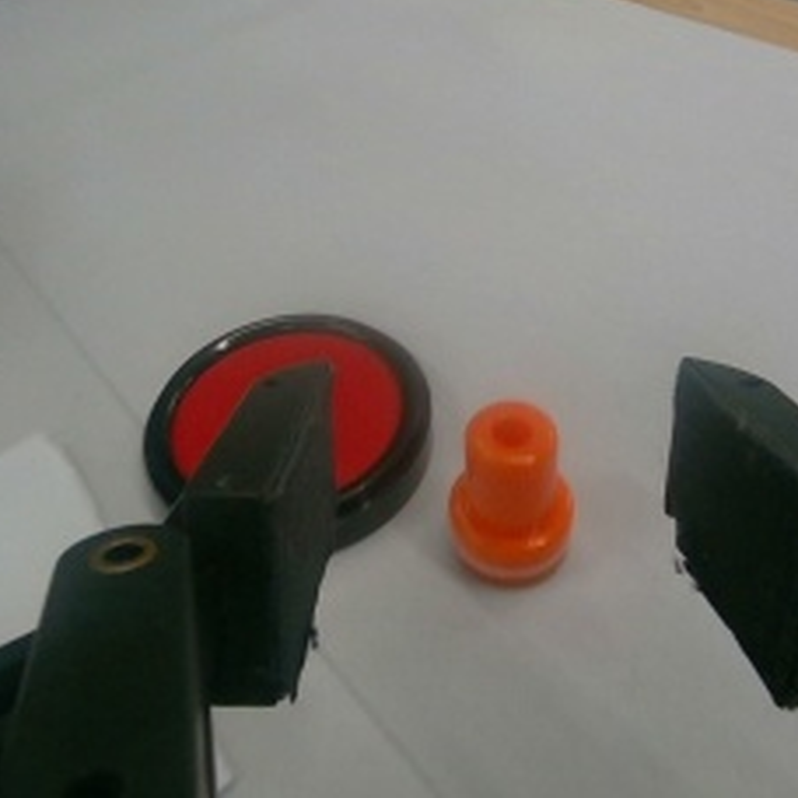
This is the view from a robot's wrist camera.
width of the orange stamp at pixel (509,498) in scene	2.5 centimeters.
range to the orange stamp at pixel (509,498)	14.6 centimeters.
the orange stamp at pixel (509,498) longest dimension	3.8 centimeters.
